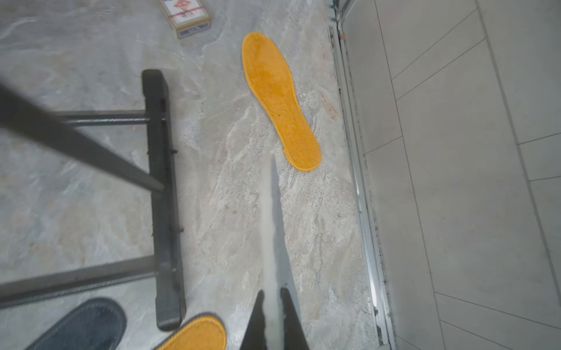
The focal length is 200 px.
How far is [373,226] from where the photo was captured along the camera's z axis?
38.6 cm

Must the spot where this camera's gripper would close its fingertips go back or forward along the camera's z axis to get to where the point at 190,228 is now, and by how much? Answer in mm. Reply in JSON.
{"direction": "forward", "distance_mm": 181}

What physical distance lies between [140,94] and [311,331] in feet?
1.37

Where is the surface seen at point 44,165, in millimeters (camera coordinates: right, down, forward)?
(-285, -25, 245)

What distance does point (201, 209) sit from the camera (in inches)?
11.19

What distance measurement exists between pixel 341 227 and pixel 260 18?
1.295ft

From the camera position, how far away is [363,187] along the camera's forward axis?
15.44 inches

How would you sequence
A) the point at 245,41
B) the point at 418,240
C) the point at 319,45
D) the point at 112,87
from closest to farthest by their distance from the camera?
the point at 112,87 → the point at 418,240 → the point at 245,41 → the point at 319,45

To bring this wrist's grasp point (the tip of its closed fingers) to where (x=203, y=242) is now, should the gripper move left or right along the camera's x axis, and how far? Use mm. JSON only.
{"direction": "left", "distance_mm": 98}

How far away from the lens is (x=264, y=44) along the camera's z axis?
13.86 inches

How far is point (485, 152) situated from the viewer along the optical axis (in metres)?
0.22

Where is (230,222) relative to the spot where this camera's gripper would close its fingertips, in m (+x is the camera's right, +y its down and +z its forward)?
(-0.062, 0.000, 0.196)

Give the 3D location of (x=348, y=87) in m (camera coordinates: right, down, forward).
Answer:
(0.157, -0.189, 0.405)

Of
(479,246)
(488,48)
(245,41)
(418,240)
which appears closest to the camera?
(488,48)

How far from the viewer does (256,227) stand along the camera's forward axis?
0.983ft

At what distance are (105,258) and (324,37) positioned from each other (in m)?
0.51

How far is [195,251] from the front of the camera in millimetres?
273

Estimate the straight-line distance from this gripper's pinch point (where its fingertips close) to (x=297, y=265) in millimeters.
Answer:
225

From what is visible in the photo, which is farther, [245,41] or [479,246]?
[245,41]

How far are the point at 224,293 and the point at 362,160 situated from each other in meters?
0.33

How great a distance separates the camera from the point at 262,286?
28.7 centimetres

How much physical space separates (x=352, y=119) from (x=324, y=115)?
7.0 cm

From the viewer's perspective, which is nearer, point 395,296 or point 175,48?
point 175,48

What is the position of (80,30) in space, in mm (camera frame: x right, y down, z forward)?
(-277, -212, 285)

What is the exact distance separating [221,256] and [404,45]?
401mm

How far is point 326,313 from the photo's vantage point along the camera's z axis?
307mm

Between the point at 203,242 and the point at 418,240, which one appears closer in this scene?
the point at 203,242
